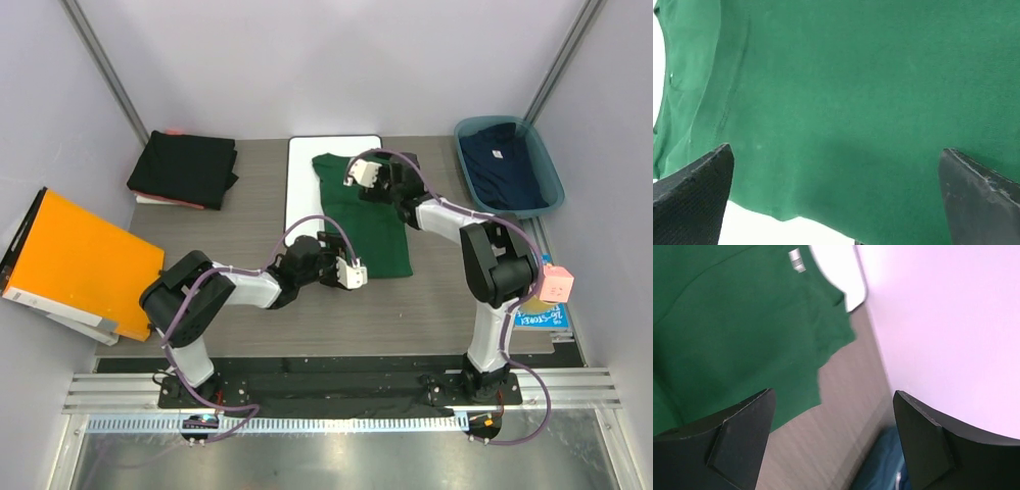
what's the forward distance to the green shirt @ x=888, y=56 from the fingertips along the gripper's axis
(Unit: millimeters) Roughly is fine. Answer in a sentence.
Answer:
The green shirt @ x=888, y=56 is 56 millimeters ahead.
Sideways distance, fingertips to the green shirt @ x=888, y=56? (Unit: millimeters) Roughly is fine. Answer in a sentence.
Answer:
I'd say 22 millimeters right.
